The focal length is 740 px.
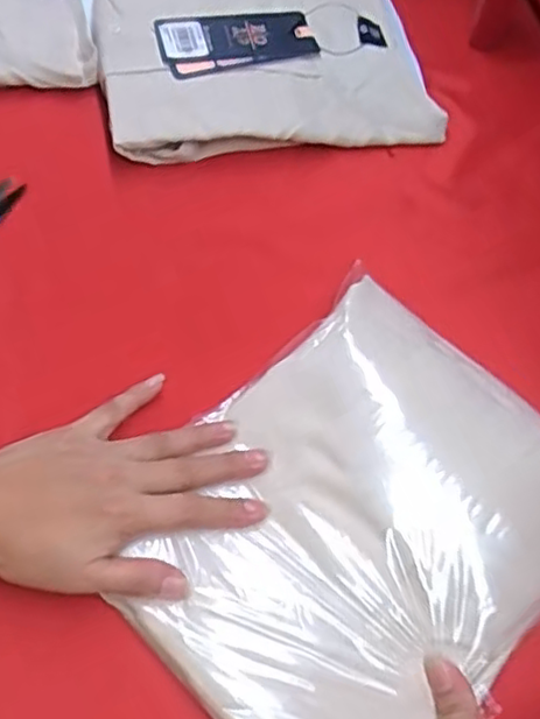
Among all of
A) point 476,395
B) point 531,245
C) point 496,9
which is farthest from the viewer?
point 496,9

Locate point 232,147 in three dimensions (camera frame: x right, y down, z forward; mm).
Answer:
(-28, -157, 547)

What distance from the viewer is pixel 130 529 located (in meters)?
0.399

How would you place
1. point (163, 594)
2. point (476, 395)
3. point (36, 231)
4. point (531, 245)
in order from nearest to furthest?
point (163, 594) → point (476, 395) → point (36, 231) → point (531, 245)

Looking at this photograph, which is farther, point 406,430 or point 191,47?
point 191,47

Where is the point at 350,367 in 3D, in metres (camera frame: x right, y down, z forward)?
(0.047, 0.005, 0.444)

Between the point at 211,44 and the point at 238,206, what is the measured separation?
5.21 inches

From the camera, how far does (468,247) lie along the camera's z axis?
552 millimetres

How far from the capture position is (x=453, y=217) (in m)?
0.562

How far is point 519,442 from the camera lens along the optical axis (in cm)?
43.0

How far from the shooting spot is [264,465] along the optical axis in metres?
0.431

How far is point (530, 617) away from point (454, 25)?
1.680 feet

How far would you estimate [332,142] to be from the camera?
0.561 m

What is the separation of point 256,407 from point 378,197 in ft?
0.661

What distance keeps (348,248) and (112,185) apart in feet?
0.569

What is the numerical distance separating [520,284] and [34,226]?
347mm

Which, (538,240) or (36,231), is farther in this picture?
(538,240)

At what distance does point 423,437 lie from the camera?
423mm

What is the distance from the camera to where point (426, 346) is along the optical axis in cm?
46.0

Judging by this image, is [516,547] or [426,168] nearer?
[516,547]

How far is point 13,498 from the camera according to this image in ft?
1.218

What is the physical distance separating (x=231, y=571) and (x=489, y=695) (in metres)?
0.149

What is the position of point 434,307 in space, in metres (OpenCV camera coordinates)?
(0.113, -0.036, 0.524)
